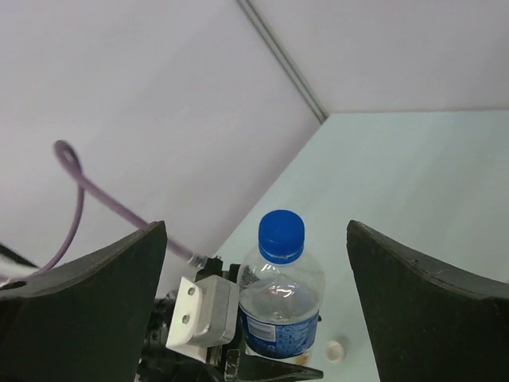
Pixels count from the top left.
The side of the gripper that the blue cap @ 281,227 is on is the right.
Compared with the fingertips, the white cap @ 335,350 sits off to the side by 123 millimeters right.
The forward offset of the blue cap @ 281,227 from the gripper's fingertips along the tool axis is 29 millimeters.
Only counting the approach direction, the white cap @ 335,350 is forward of the fingertip plane by 33 millimeters.
